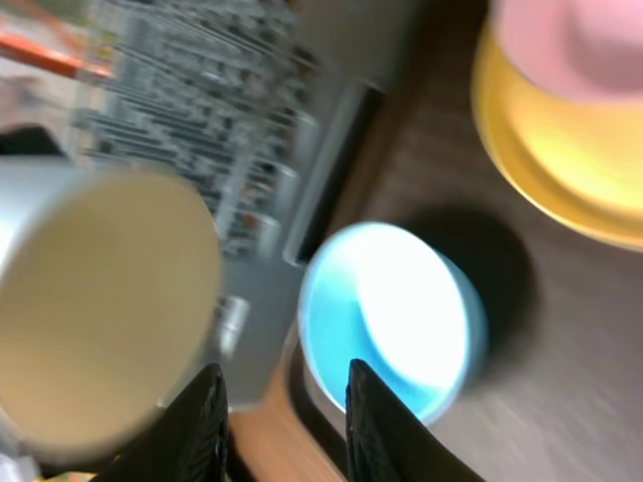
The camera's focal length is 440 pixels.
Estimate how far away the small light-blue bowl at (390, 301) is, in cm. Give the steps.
True size ≈ 12.2 cm
Opposite edges: (308, 268), (461, 385)
Size in the image = √((461 - 308)² + (385 - 268)²) = 193 px
Distance = focal length · true size / size in the image = 440 · 12.2 / 193 = 27.8 cm
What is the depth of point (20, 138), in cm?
19.0
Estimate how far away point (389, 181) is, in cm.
31.5
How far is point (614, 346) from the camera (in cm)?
20.6
